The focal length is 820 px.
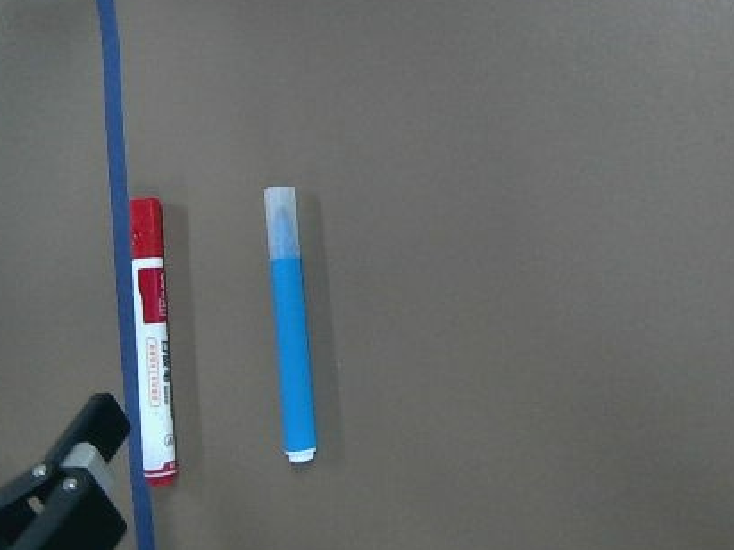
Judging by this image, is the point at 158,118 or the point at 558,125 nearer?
the point at 558,125

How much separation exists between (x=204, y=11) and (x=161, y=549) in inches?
10.88

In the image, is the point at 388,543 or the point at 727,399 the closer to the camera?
the point at 727,399

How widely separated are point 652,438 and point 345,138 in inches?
8.00

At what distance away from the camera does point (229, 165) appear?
1.399ft

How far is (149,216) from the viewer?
1.419 ft

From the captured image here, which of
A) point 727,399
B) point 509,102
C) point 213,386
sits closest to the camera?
point 727,399

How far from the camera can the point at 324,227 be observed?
412 mm

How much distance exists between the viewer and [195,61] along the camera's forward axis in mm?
433

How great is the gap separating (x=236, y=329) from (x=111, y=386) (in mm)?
75

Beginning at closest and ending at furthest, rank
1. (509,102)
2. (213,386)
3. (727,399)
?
1. (727,399)
2. (509,102)
3. (213,386)

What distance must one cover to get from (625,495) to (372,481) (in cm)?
11.9

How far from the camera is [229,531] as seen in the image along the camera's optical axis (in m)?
0.424

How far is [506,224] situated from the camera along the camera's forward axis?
0.387m

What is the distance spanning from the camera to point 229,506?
424 mm

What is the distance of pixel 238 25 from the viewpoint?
426 millimetres

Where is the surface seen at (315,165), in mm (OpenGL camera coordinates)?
(-26, 55, -414)

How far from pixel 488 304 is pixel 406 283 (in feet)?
0.136

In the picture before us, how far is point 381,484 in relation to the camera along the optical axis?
40.3cm

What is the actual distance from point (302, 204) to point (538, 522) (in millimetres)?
189

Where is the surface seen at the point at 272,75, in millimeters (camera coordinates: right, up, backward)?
(-48, 102, -421)

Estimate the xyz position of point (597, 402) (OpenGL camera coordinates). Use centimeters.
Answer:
(10.5, -5.9, -37.4)

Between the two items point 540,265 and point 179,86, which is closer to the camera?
point 540,265
